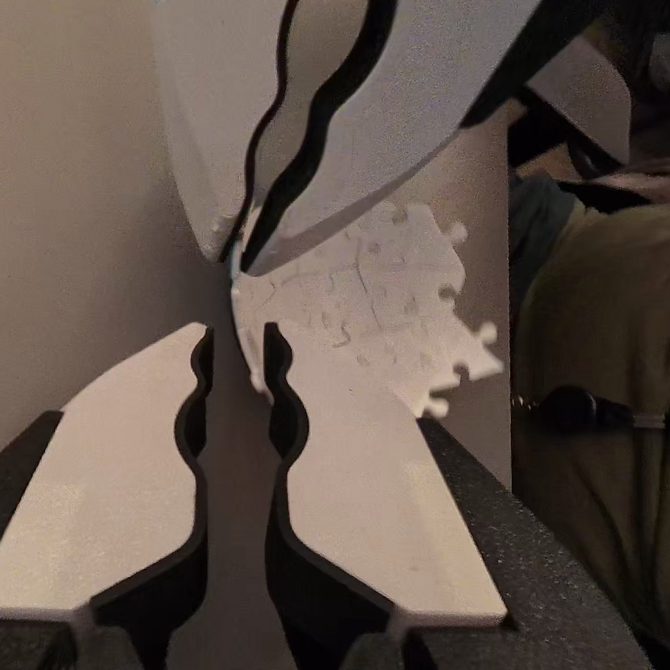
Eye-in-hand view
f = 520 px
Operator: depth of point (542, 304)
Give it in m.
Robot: About 0.426m
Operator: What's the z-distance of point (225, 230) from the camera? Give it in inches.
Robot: About 4.6in
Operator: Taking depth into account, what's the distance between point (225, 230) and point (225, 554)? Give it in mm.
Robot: About 105mm
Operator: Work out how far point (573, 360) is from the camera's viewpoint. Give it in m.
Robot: About 0.387m
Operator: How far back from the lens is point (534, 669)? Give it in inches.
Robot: About 2.4in
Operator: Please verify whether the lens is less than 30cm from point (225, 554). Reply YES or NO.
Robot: YES
